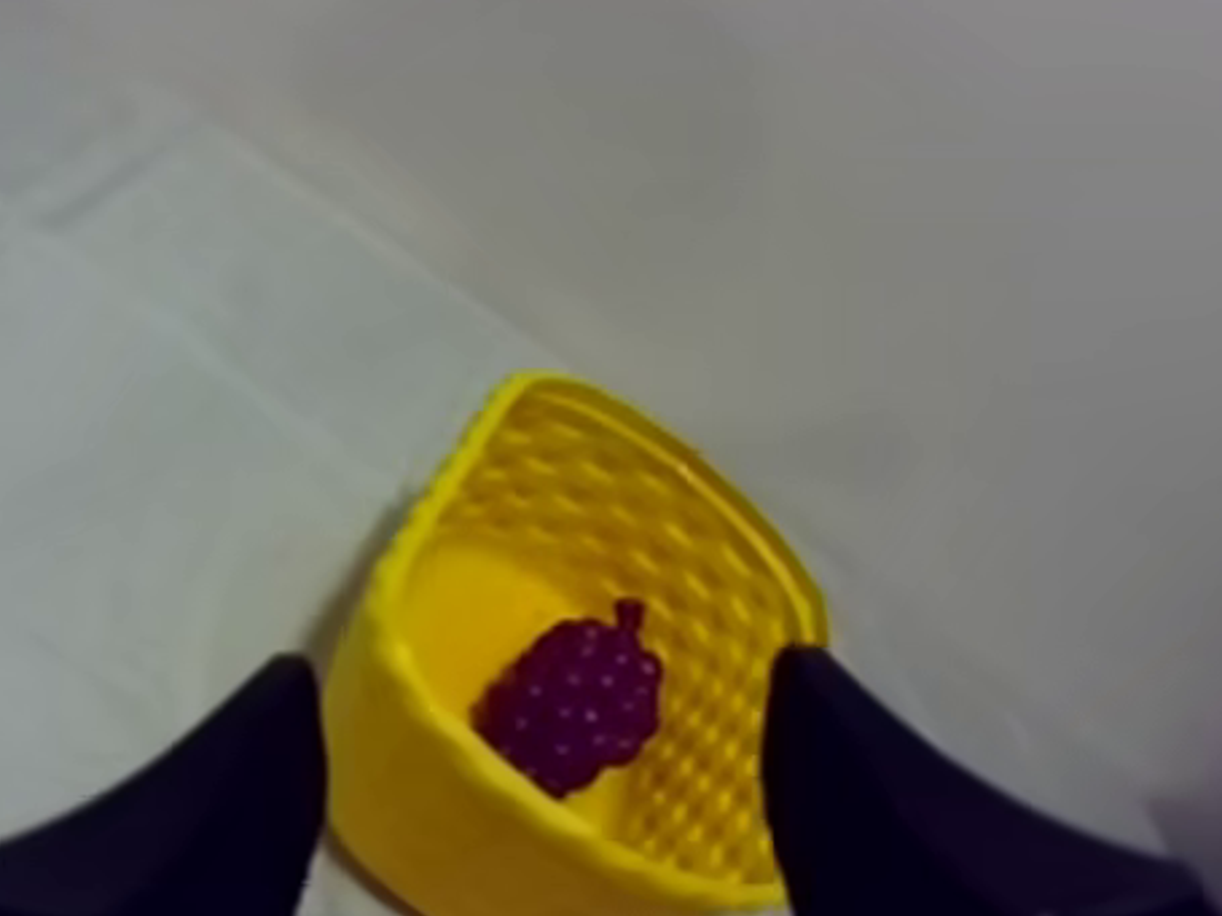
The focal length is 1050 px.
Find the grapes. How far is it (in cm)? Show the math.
Location: (578, 697)
Opposite edges: (536, 643), (637, 750)
Size in the image = sqrt((637 - 536)^2 + (750 - 643)^2) = 147 px
Real size ≈ 6.0 cm
Distance = focal length * real size / size in the image = 1050 * 6.0 / 147 = 42.9 cm
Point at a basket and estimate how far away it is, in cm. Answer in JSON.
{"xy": [436, 801], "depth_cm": 29.0}
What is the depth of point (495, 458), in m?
0.448
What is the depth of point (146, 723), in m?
0.330
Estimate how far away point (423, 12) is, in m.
0.559
